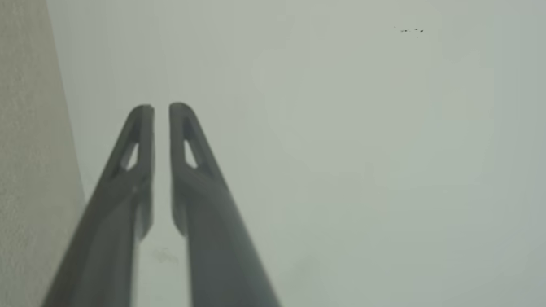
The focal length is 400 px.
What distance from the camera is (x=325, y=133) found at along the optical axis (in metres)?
0.760

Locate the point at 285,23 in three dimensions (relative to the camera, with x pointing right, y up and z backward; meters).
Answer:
(0.019, 0.195, -0.597)

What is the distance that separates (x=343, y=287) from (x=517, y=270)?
366mm

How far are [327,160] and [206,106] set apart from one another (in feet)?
0.870

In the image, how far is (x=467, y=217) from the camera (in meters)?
0.917

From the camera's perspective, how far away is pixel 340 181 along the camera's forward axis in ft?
2.796

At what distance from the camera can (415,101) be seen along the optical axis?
29.13 inches

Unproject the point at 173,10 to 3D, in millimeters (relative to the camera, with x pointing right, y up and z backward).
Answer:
(-143, 210, -551)

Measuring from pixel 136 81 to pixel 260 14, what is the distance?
22.9 centimetres

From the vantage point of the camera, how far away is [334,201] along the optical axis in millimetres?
891

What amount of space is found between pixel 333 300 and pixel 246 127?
1.776 ft

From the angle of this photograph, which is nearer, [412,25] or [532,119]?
[412,25]

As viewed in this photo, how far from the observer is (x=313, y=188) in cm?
85.7

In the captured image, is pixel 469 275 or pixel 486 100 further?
pixel 469 275

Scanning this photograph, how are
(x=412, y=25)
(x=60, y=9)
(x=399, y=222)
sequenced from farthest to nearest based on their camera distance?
(x=399, y=222)
(x=412, y=25)
(x=60, y=9)

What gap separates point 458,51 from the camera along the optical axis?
26.36 inches

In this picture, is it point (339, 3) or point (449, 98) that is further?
point (449, 98)

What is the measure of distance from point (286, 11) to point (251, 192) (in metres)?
0.391

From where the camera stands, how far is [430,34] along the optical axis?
25.50 inches

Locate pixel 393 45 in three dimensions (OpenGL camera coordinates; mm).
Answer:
(184, 169, -654)

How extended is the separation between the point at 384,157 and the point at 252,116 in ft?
0.893

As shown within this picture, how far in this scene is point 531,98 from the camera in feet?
2.440

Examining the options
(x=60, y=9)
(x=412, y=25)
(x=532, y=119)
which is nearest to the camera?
(x=60, y=9)
